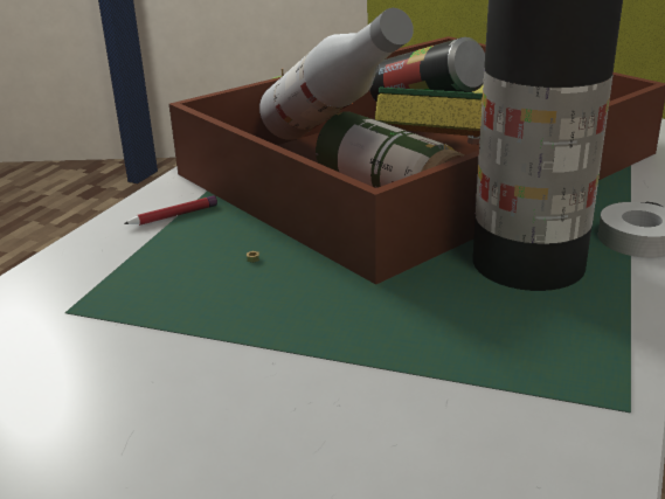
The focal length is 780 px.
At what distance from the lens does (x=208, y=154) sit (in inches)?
29.02

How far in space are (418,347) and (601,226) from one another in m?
0.222

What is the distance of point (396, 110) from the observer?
73.5 centimetres

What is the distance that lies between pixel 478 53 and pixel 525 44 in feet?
0.860

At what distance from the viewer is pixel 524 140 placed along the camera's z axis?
53.1cm

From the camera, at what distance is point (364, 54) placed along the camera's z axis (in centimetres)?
63.5

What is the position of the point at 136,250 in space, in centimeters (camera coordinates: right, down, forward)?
(-16.5, 0.1, 65.9)

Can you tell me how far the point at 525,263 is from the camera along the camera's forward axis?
57.2 centimetres

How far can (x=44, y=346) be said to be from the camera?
538 mm

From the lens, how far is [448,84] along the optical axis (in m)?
0.754

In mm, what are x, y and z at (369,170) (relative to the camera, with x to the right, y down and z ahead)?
(33, -71, 694)

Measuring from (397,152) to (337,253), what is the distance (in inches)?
4.48

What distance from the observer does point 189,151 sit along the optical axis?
0.765 meters

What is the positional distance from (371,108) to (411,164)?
29.1 cm

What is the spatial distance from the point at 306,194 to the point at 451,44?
0.233 metres

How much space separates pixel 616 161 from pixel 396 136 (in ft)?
0.782

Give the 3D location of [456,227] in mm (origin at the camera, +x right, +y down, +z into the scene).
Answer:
(101, -18, 636)

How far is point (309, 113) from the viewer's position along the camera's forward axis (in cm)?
73.3
